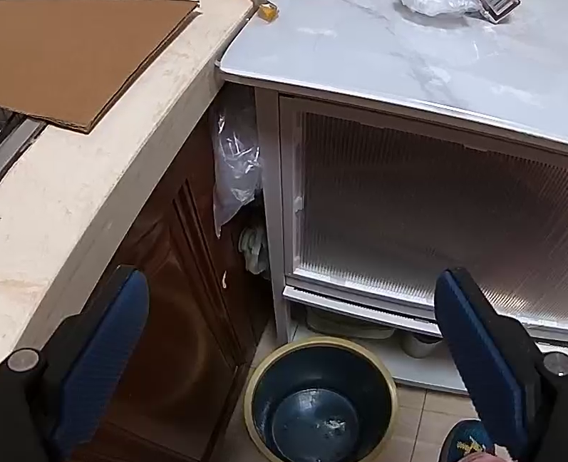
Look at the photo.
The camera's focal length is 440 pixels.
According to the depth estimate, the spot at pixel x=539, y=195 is thirty-four centimetres from the camera.
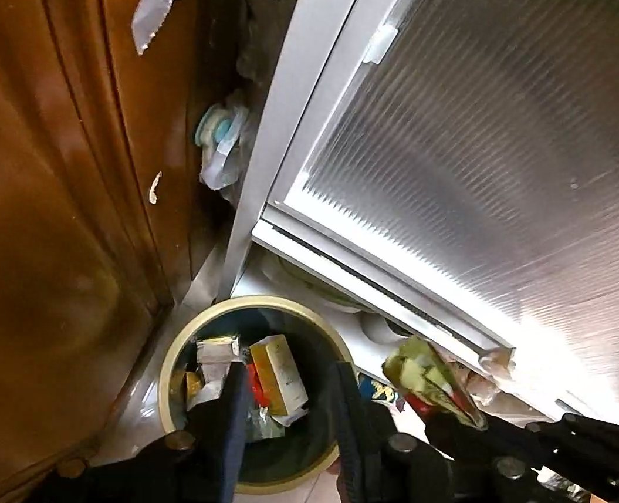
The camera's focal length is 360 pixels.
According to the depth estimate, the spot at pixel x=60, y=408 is twenty-three centimetres from the camera.
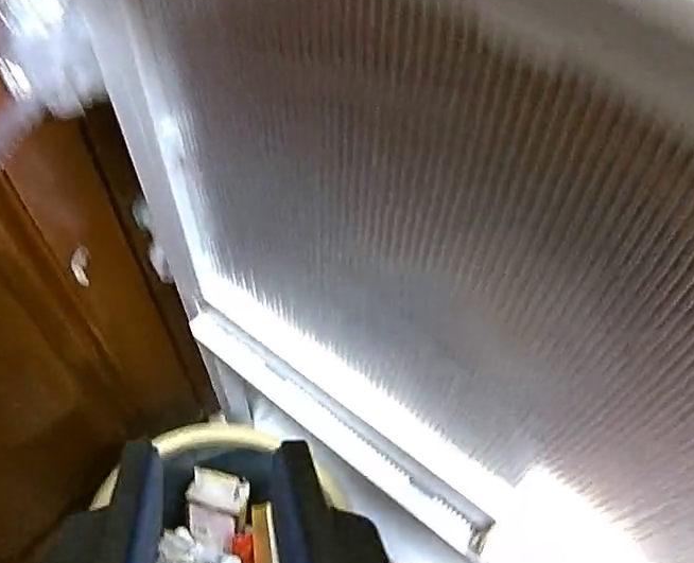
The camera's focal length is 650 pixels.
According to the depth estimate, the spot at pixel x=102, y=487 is sixty-three centimetres from the camera.
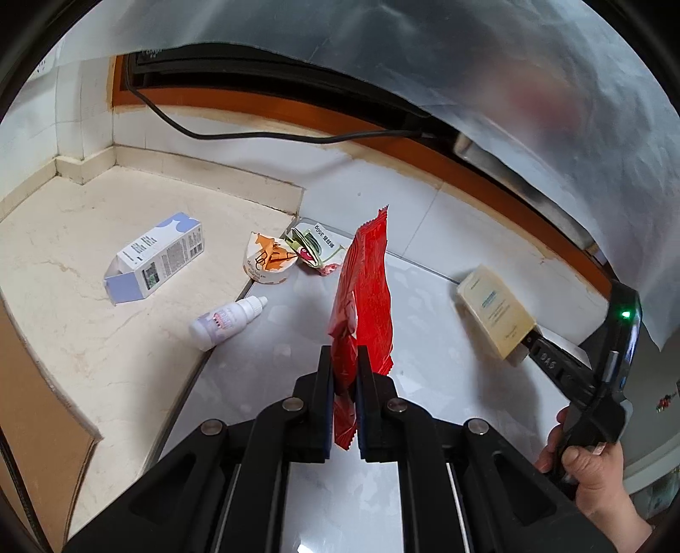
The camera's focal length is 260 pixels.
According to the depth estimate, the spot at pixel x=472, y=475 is five centimetres from the camera.
